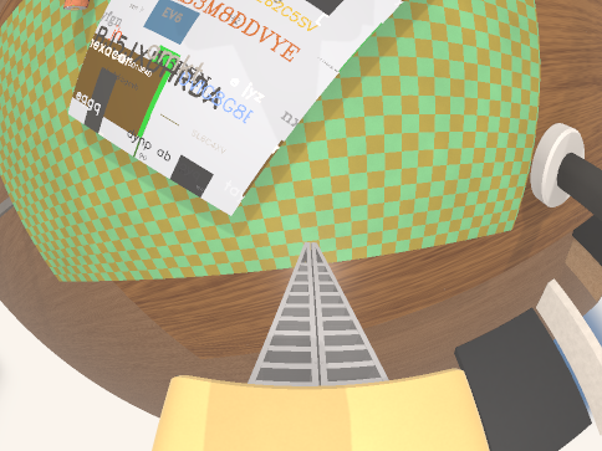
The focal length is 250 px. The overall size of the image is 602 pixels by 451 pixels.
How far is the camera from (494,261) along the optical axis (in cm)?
23.4

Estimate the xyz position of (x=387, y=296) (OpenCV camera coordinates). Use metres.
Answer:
(0.093, 0.076, 0.250)

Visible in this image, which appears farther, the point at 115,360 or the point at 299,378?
the point at 115,360

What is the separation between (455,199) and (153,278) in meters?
0.302

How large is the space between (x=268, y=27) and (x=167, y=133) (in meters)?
0.089

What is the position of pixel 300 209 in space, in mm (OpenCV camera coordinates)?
(0, -12, 188)

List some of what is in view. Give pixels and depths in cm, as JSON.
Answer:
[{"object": "book", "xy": [219, 72], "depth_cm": 11.9}]

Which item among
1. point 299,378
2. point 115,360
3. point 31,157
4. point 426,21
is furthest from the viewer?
point 115,360

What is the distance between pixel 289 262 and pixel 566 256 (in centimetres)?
237.9

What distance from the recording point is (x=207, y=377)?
1.771 meters

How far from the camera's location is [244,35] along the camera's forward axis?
0.108 m

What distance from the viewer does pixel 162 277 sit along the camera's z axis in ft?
0.744

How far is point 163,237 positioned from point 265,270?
98 millimetres

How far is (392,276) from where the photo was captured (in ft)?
0.765

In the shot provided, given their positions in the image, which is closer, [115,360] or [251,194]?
[251,194]

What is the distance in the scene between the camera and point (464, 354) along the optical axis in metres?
1.576

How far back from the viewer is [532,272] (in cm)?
122.7

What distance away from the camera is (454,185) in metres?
0.180
